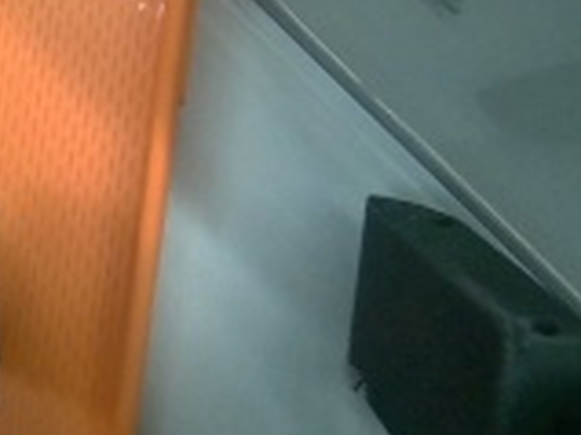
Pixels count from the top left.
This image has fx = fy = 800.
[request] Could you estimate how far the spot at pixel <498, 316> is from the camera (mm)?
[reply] 74
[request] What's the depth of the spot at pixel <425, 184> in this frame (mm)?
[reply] 118
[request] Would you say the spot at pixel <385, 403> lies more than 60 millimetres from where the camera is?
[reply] Yep
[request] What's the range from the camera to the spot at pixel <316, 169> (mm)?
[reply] 116
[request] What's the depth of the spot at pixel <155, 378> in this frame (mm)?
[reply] 109
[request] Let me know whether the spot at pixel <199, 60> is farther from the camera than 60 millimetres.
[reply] Yep
